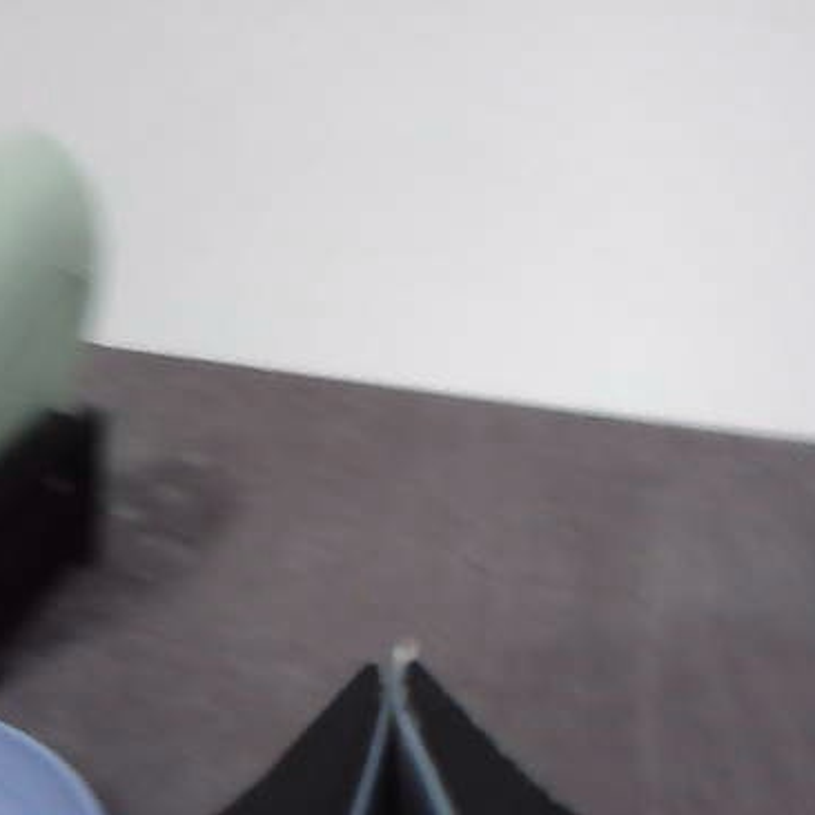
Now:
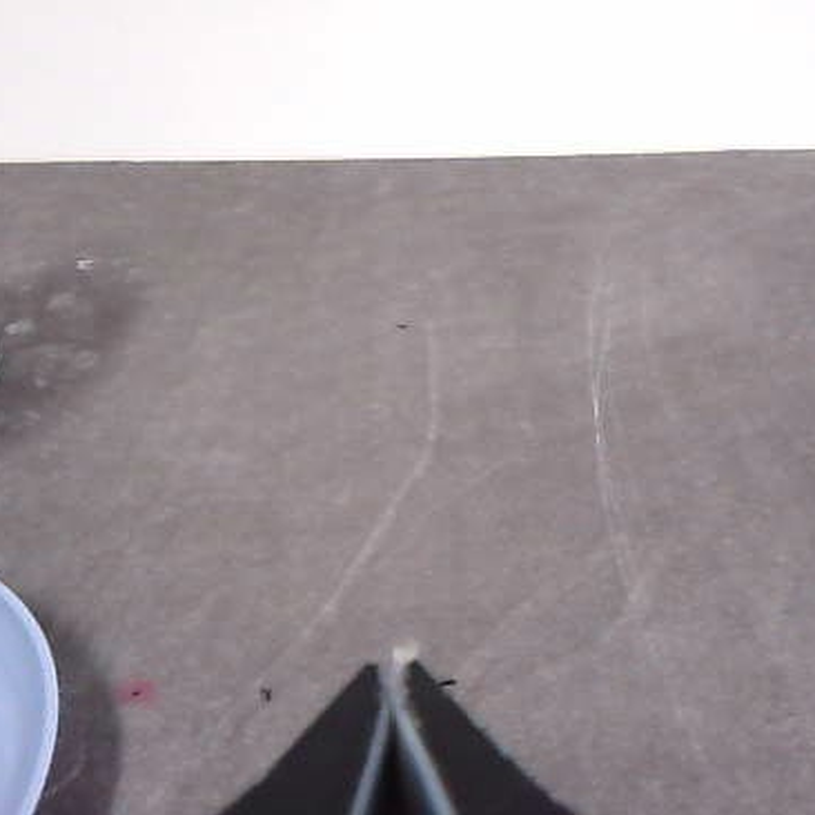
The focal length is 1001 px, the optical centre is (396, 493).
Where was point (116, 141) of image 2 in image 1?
[242, 351]
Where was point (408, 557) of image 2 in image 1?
hidden
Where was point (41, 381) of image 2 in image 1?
[140, 571]
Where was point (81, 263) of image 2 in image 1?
[195, 460]
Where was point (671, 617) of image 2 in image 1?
out of view
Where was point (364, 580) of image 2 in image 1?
out of view
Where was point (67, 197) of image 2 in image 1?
[190, 395]
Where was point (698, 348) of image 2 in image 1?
[748, 633]
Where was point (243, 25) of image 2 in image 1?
[372, 272]
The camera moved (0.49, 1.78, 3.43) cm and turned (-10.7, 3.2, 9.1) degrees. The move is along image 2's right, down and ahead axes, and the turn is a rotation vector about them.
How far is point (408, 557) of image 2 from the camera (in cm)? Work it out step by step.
Match in image 1: hidden, so can't triangulate
Depth ~ 34.4 cm
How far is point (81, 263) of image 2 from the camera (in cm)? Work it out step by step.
Match in image 1: (195, 460)
Lens distortion: small
With the camera's turn undone = (195, 460) rotated by (10.7, -3.2, -9.1) degrees = (113, 307)
Shift in y = 307 - 263 = 44 px
Pixels from centre = 307 - 493 = -186 px
Depth = (focal length * move down - pixels from centre * move ahead) / shift = (1001 * 1.78 - (-186) * 3.43) / 44 = (1781.78 - (-637.98)) / 44 = 2419.76 / 44 = 55.0 cm
